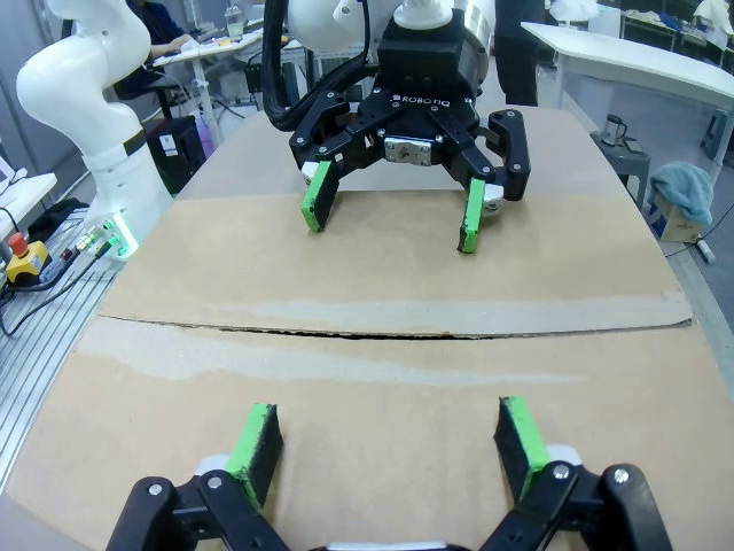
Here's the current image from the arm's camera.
1. Give the depth of the spot at (90, 55) relative to the camera.
(1) 0.4 meters (2) 0.2 meters (3) 0.1 meters
(1) 0.4 meters
2. depth from camera for the spot at (67, 194)
(1) 0.8 meters (2) 2.7 meters (3) 1.8 meters (4) 1.2 meters
(2) 2.7 meters
3. I need the actual distance from the spot at (576, 129) to the spot at (244, 91), not the on-screen one.
(1) 0.4 meters (2) 4.2 meters (3) 1.9 meters (4) 0.9 meters
(3) 1.9 meters
4. Need depth of the spot at (248, 79) from the camera.
(1) 1.8 meters (2) 1.3 meters (3) 2.6 meters
(1) 1.8 meters
5. Measure the straight-line distance from the spot at (186, 53) to the spot at (90, 55).
(1) 1.7 meters (2) 2.6 meters
(1) 1.7 meters
6. Can you tell if the spot at (163, 173) is more than 1 meter away from the camera?
(1) No (2) Yes
(2) Yes
7. Which lies at the greater depth: the spot at (244, 91) or the spot at (576, 129)?
(1) the spot at (244, 91) (2) the spot at (576, 129)
(1) the spot at (244, 91)
8. From the camera, how far is the spot at (186, 53)?
(1) 1.8 meters (2) 0.2 meters (3) 0.9 meters (4) 0.5 meters
(1) 1.8 meters
